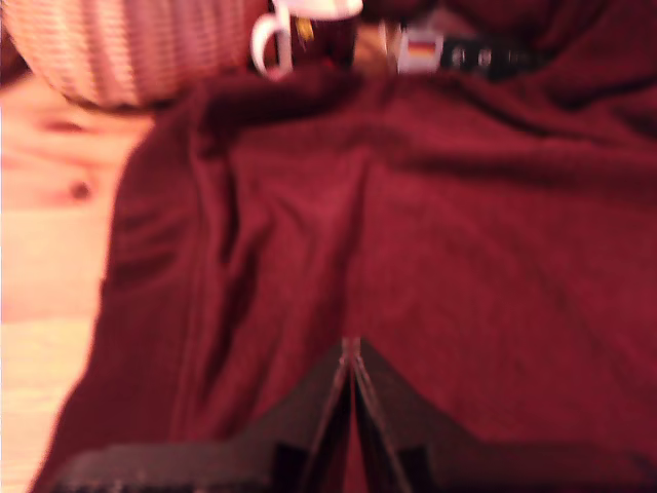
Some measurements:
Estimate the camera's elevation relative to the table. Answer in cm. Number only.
21.8

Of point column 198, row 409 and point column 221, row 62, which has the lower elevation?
point column 198, row 409

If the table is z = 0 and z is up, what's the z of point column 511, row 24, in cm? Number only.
5.2

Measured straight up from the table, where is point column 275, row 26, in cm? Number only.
5.5

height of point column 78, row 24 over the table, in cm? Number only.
7.7

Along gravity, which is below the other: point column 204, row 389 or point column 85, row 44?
point column 204, row 389

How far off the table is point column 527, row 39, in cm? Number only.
3.5

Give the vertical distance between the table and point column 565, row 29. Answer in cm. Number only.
4.8

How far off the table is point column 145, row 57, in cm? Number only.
4.8

